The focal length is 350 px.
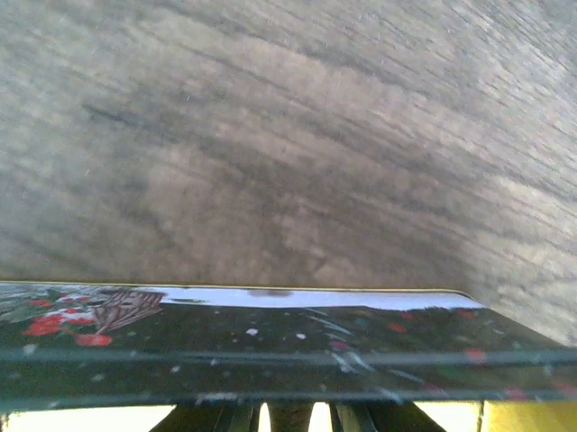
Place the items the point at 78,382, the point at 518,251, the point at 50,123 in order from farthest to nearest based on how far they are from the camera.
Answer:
the point at 518,251 > the point at 50,123 > the point at 78,382

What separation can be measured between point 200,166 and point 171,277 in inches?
1.28

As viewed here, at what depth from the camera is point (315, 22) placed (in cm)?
10.1

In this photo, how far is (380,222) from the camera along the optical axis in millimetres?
108

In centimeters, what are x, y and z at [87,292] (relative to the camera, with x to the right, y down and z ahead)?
(-5.2, 1.9, 8.8)

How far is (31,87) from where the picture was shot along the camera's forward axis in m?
0.092

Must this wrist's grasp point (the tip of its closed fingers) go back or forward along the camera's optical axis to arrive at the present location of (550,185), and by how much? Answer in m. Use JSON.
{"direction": "forward", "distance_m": 0.021}

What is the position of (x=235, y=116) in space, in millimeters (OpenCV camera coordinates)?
(-16, -29, 100)

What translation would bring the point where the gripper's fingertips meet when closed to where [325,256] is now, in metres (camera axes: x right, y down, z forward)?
(0.009, -0.023, 0.012)

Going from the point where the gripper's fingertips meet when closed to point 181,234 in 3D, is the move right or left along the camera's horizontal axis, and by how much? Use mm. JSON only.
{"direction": "left", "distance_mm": 32}

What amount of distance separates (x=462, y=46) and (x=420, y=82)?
1.8cm

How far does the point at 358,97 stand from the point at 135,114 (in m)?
0.064

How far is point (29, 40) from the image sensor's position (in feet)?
0.299

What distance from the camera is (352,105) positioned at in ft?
0.343

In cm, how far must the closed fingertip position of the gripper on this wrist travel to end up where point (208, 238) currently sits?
3.8

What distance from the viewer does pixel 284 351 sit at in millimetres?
65

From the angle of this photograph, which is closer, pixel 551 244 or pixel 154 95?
pixel 154 95

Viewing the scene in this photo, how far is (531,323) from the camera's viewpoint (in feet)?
0.389

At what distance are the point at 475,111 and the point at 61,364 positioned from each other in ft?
0.403

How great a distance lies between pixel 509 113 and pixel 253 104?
0.267 ft

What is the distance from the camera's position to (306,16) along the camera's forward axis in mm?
101

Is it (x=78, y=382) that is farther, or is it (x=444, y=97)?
(x=444, y=97)

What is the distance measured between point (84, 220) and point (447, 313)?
3.98 inches

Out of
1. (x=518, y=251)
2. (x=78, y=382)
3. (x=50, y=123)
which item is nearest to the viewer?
(x=78, y=382)

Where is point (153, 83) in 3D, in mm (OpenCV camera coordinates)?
(-38, -37, 96)

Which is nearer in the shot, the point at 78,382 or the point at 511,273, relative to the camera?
the point at 78,382

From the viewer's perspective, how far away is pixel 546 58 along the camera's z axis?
112 millimetres
